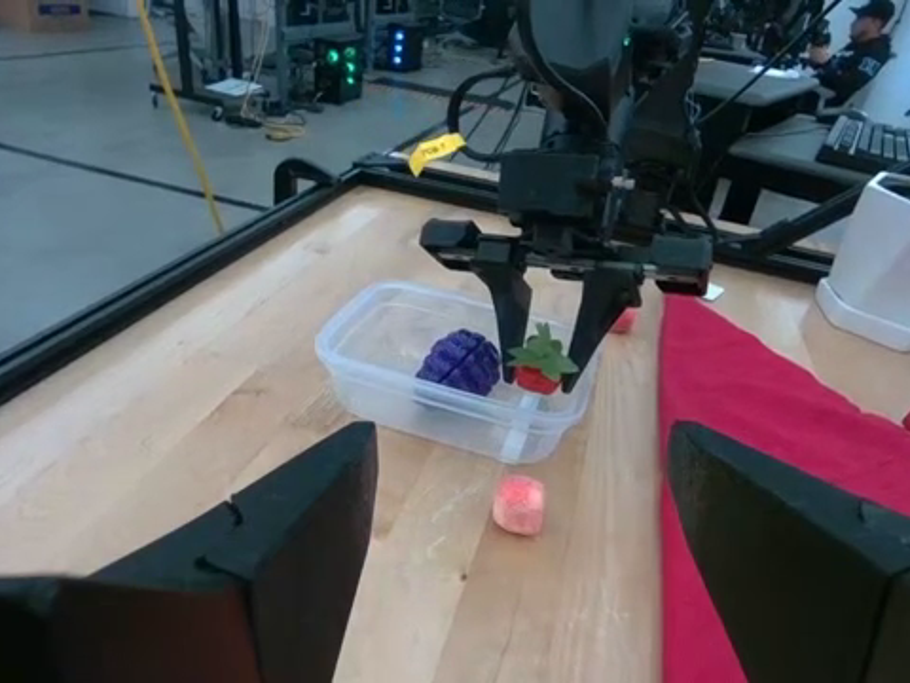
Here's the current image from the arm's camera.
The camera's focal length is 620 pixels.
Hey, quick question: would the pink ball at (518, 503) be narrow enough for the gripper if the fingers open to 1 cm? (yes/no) No
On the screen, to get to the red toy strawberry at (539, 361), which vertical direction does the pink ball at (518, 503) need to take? Up
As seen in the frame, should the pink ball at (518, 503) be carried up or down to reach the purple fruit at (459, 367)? Up
